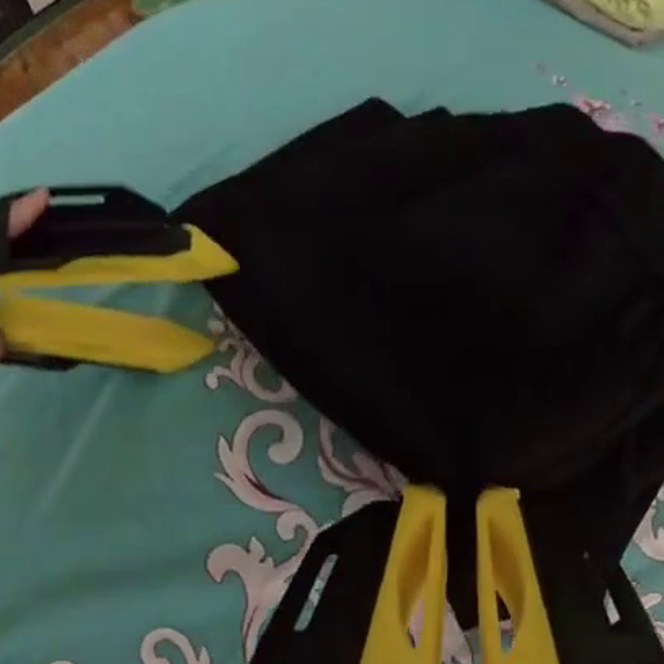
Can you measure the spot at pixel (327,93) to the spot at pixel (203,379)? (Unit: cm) The distance of the spot at pixel (327,93) from the spot at pixel (203,379) is about 29.4 cm.
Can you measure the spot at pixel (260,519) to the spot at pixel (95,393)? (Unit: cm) The distance of the spot at pixel (260,519) from the spot at pixel (95,393) is about 14.8 cm.
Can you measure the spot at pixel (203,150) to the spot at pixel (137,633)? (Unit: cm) The distance of the spot at pixel (203,150) from the spot at pixel (137,633) is about 37.8 cm.
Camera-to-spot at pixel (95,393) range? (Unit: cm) The range from the camera to the spot at pixel (95,393) is 30.7 cm.
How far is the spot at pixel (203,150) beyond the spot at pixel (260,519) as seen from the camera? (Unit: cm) Behind the spot at pixel (260,519), at a greater camera distance, sits the spot at pixel (203,150), by 15.4 cm.
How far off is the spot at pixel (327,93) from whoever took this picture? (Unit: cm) The range from the camera to the spot at pixel (327,93) is 43.2 cm.
